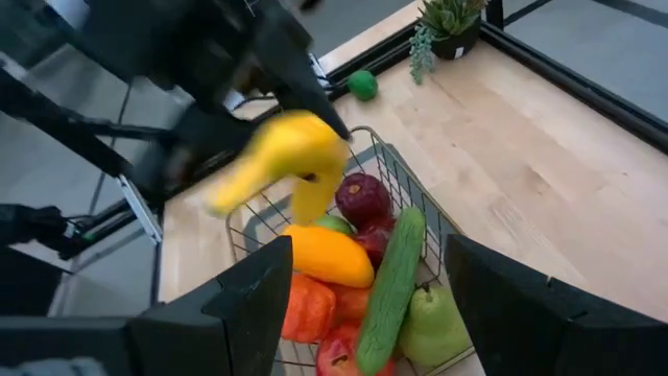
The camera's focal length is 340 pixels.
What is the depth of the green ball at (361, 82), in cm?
63.6
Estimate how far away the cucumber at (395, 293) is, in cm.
31.4
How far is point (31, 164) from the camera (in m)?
3.586
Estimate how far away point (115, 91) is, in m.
3.765
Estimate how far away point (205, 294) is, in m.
0.066
